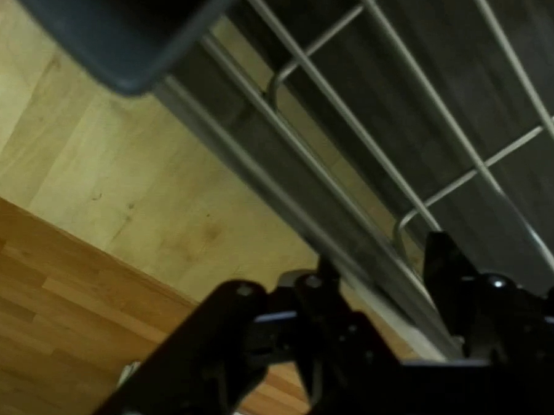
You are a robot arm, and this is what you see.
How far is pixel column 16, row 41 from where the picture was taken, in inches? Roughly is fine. 8 in
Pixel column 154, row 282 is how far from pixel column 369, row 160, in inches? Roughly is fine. 52 in
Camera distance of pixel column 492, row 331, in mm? 102 mm
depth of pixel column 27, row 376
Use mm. 1684 mm
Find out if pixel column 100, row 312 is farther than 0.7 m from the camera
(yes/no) Yes
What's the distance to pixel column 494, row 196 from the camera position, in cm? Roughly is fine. 22 cm
